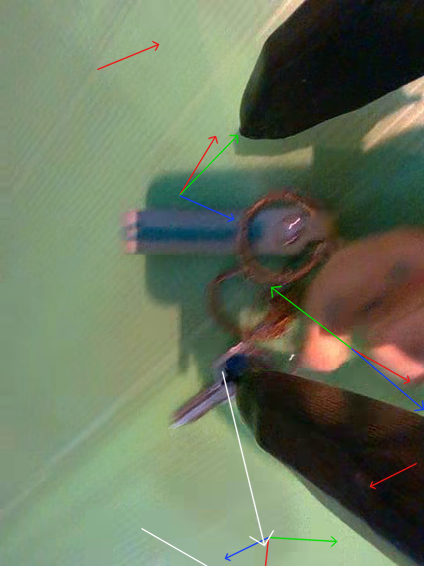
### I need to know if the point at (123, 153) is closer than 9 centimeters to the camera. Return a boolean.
false

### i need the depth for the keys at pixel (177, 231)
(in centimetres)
12.4 centimeters

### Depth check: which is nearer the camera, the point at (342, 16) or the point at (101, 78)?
the point at (342, 16)

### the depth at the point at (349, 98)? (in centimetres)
8.0 centimeters

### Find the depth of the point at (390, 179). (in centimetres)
10.1 centimeters

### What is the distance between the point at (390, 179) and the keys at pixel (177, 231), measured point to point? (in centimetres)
6.7 centimeters

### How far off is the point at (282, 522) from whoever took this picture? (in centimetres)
14.2 centimeters

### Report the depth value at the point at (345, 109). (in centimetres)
8.4 centimeters

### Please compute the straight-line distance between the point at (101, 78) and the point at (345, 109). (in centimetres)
10.2 centimeters

